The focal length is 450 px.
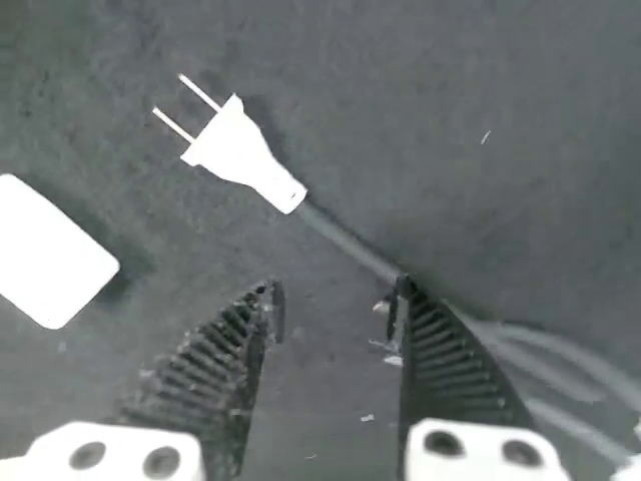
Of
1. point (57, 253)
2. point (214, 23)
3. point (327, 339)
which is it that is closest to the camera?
point (214, 23)

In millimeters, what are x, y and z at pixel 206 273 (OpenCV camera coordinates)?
(-41, 15, 171)

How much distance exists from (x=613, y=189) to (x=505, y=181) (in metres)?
0.038

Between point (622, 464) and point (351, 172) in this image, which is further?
point (622, 464)

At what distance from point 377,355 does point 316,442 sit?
0.056 m

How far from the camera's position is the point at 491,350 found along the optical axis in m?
0.186

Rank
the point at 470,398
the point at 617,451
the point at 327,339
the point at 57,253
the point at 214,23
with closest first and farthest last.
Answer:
the point at 470,398
the point at 214,23
the point at 57,253
the point at 327,339
the point at 617,451

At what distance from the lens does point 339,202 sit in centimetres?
15.9

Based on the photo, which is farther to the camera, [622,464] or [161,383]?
[622,464]

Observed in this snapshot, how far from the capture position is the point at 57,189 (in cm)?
15.8

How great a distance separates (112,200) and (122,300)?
0.041m

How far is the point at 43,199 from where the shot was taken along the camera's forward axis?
6.24 inches

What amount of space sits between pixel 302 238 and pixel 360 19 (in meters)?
0.074

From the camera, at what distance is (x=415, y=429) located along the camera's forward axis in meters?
0.078

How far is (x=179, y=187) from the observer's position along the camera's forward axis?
6.16 inches

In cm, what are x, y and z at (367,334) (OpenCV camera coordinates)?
(2.1, 4.0, 18.3)

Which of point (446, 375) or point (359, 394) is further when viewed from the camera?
point (359, 394)

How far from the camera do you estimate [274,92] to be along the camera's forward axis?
143mm

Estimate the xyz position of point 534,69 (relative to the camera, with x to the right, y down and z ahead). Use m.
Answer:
(0.067, -0.050, 0.140)

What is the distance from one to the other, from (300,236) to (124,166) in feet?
0.211

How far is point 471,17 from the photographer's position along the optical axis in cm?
13.3

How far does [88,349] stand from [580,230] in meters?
0.195

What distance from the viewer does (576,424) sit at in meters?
0.204
